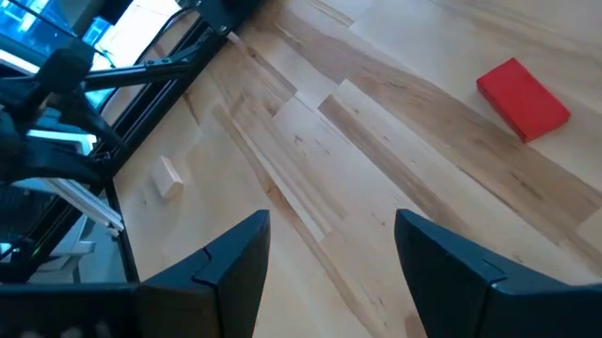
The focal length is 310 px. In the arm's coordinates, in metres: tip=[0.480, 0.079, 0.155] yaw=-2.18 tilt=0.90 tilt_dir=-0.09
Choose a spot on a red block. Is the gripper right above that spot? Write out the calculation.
Red block: at (531, 111)
Where the gripper would land: (432, 260)
Offset right in the picture ≈ 0.085 m
Offset up in the picture ≈ 0.098 m
Picture right, in the arm's axes = (cos(yaw), sin(yaw)) = (cos(-2.18), sin(-2.18)) = (-0.572, -0.820)
Picture up, in the arm's axes = (-sin(yaw), cos(yaw)) = (0.820, -0.572)
Move = offset right × picture right + offset up × picture up = 0.085 × (-0.572, -0.820) + 0.098 × (0.820, -0.572) = (0.032, -0.126) m
New position = tip + move = (0.480, 0.079) + (0.032, -0.126) = (0.512, -0.047) m
Distance to move = √(0.032² + (-0.126)²) = 0.130 m
Lined up (within 0.02 m)? 0.130 ≥ 0.02, so no
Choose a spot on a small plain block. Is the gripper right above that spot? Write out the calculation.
Small plain block: at (166, 177)
Where the gripper would land: (432, 260)
Offset right in the picture ≈ -0.320 m
Offset up in the picture ≈ 0.123 m
Picture right, in the arm's axes = (cos(yaw), sin(yaw)) = (cos(-2.18), sin(-2.18)) = (-0.572, -0.820)
Picture up, in the arm's axes = (-sin(yaw), cos(yaw)) = (0.820, -0.572)
Move = offset right × picture right + offset up × picture up = -0.320 × (-0.572, -0.820) + 0.123 × (0.820, -0.572) = (0.284, 0.192) m
New position = tip + move = (0.480, 0.079) + (0.284, 0.192) = (0.764, 0.271) m
Distance to move = √(0.284² + 0.192²) = 0.343 m
Lined up (within 0.02 m)? 0.343 ≥ 0.02, so no
